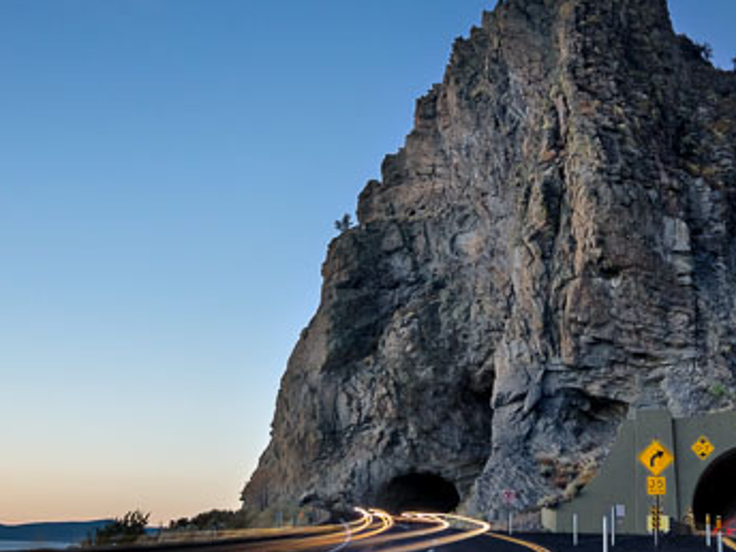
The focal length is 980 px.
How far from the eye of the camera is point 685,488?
5033cm

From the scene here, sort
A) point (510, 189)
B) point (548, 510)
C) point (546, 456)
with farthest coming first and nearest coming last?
point (510, 189) > point (546, 456) > point (548, 510)

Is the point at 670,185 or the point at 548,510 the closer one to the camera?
the point at 548,510

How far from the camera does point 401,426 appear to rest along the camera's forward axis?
7792cm

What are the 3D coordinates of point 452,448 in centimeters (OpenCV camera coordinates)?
(694, 1368, 7899)

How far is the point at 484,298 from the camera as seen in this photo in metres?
77.5

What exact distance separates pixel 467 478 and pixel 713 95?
118 ft

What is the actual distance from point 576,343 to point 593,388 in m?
3.08

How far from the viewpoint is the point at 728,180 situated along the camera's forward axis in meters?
67.1

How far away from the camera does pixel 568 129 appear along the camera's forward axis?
68.8 meters

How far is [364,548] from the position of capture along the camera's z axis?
29678 mm

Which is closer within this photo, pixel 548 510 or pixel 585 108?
pixel 548 510

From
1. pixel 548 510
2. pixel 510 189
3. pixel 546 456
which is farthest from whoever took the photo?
pixel 510 189

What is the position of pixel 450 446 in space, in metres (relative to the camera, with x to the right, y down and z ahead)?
(6.76, 13.48, 78.87)

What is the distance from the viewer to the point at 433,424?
256 ft

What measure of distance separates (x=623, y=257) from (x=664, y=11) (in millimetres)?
24247

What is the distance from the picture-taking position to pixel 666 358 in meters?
61.9

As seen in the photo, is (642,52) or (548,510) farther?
(642,52)

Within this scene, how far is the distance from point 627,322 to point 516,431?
416 inches

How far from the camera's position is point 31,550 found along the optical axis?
58.7 ft

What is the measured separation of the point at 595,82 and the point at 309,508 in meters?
37.1

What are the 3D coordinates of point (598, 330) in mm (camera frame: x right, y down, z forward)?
(15067, 3526, 62931)

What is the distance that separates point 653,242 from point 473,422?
77.1 feet
